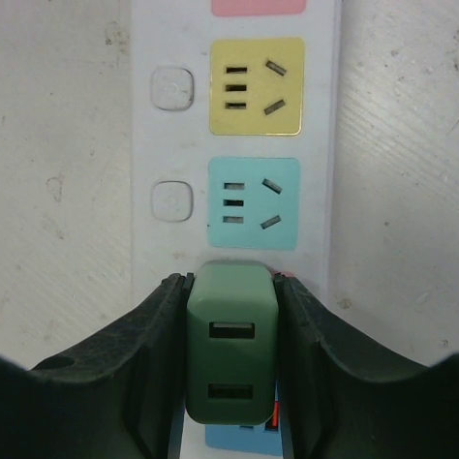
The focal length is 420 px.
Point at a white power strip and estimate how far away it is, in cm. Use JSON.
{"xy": [318, 145], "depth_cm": 15.6}
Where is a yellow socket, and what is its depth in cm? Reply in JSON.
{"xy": [256, 87], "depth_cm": 15.7}
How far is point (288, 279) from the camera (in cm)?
13.6
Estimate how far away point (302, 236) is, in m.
0.160
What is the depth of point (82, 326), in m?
0.224
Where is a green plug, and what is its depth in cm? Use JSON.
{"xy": [231, 344], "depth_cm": 11.9}
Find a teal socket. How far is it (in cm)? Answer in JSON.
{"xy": [253, 204], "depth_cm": 16.1}
